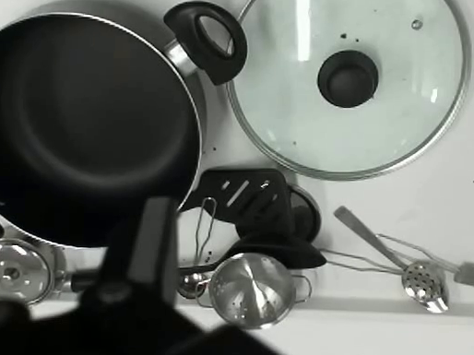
**Question:** Let's figure out how wide the dark round knob is.
**Answer:** ~6.1 centimetres.

**Question:** How far does the pot at pixel x=77, y=108 lie from the point of view of this shot?
**Answer:** ~75.8 centimetres.

**Question:** Report the depth value at the dark round knob.
**Answer:** ~67.7 centimetres.

